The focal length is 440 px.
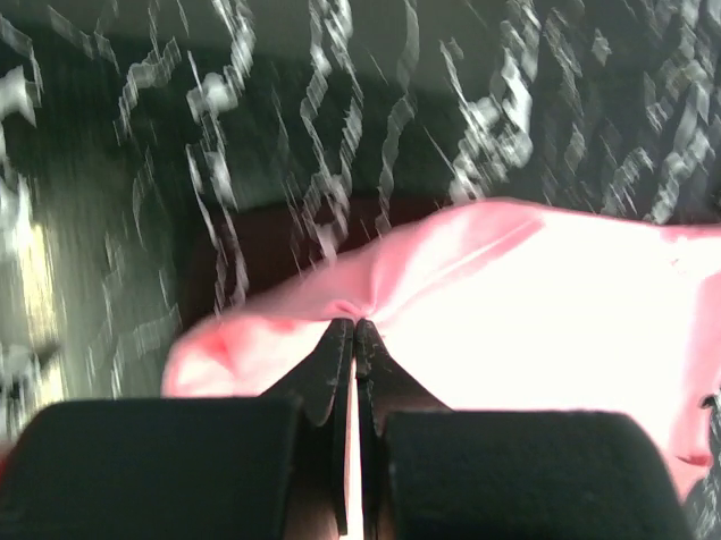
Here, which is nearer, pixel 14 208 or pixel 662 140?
pixel 14 208

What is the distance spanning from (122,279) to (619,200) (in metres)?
0.370

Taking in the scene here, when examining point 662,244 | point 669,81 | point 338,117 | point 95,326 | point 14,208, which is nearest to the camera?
point 14,208

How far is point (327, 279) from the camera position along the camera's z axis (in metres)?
0.257

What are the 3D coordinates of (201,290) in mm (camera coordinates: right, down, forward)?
(-84, 11, 235)

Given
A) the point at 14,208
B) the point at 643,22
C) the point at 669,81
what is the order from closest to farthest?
1. the point at 14,208
2. the point at 643,22
3. the point at 669,81

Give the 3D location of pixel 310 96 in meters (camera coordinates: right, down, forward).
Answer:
(-0.027, -0.092, 0.236)

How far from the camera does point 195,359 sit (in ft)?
0.777

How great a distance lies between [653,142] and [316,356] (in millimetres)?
387

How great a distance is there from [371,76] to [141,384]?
0.209 metres

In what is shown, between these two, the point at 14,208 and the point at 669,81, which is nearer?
the point at 14,208

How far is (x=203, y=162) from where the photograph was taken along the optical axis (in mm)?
221

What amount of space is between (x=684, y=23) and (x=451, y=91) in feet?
0.759

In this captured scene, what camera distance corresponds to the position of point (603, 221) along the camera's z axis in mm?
357

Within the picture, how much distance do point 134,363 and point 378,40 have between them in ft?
0.716

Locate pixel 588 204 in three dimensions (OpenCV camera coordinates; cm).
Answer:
(18.2, -5.2, 35.0)

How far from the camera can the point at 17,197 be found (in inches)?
7.53

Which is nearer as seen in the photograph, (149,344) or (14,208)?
(14,208)

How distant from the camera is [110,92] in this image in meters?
0.197

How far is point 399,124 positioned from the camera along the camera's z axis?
0.262 metres

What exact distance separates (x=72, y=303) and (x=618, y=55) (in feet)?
1.284

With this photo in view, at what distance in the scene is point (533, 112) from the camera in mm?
304

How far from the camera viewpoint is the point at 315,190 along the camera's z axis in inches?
9.81
